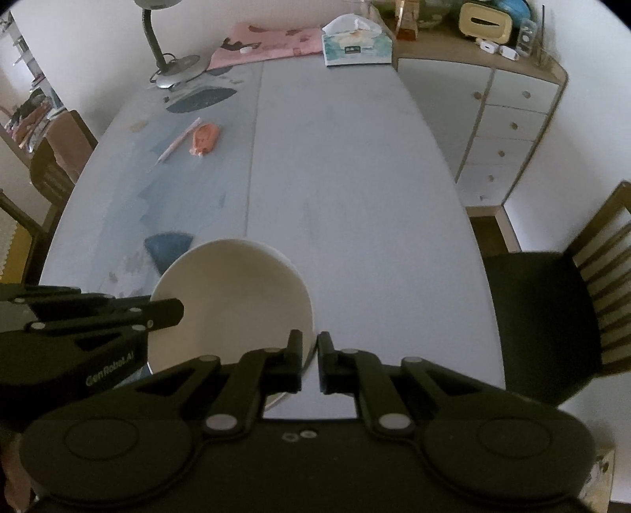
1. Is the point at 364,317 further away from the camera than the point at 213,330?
yes
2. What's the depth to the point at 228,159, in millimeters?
473
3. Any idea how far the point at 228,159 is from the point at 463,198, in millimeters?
1021
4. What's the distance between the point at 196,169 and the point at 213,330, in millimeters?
385
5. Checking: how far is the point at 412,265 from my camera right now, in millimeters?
350
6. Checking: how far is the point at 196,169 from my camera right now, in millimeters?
473
